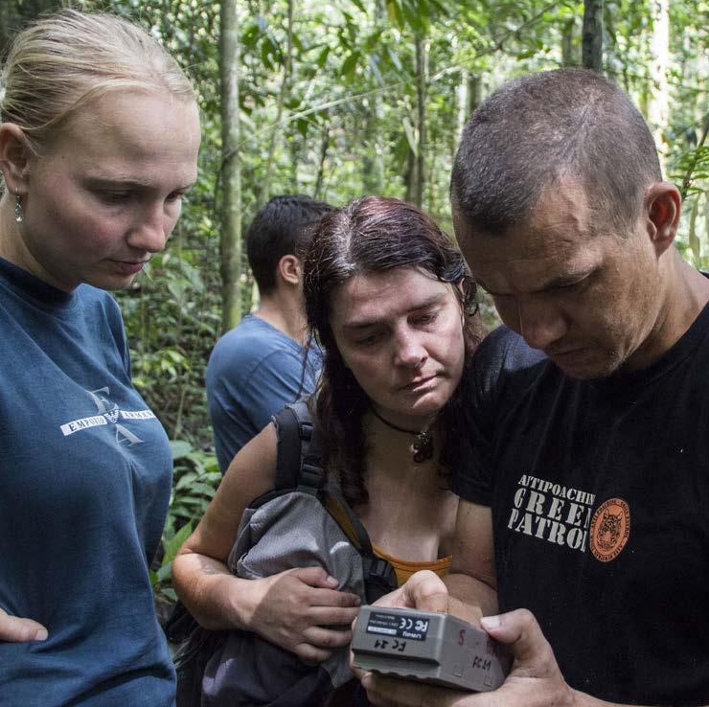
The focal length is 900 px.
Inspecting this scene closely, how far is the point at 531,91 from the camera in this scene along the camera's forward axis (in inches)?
73.4

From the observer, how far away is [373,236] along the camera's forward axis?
2537mm

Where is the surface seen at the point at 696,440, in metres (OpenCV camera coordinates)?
(0.65, 0.17, 1.72)

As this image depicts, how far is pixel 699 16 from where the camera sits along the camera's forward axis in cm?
1390

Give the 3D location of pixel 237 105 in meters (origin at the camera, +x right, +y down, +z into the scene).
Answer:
(-0.76, -1.60, 5.83)

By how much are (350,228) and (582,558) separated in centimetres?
118

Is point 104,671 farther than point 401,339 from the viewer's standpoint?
No

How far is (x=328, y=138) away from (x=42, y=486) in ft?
25.5

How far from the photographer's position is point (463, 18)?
30.2ft

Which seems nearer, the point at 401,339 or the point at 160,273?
the point at 401,339

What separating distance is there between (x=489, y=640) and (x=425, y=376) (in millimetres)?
872

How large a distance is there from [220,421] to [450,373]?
1.79m

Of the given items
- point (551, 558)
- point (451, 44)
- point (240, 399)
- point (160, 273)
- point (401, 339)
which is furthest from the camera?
point (451, 44)

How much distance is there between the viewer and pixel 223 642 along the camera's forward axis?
2541mm

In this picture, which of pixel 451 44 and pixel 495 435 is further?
pixel 451 44

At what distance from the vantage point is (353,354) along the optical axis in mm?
2557

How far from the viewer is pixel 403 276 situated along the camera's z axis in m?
2.51

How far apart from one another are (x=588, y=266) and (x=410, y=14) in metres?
3.72

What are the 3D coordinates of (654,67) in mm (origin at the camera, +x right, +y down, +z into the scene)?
(4217, -4015, 12629)

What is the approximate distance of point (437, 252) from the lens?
8.39 feet

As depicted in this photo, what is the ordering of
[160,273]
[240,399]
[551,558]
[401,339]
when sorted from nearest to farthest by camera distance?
1. [551,558]
2. [401,339]
3. [240,399]
4. [160,273]

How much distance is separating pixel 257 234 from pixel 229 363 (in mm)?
787

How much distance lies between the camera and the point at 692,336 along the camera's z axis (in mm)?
1775
